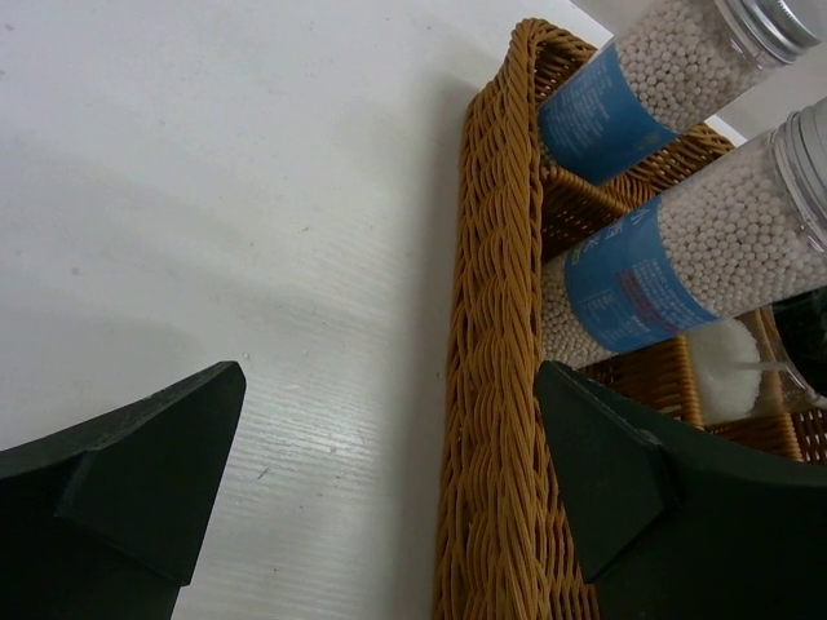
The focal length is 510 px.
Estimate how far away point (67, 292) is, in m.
0.18
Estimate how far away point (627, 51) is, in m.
0.23
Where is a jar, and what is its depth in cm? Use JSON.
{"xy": [728, 244], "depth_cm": 17.6}
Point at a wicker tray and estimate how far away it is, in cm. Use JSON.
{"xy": [507, 565], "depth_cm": 15.8}
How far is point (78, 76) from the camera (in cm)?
20.8
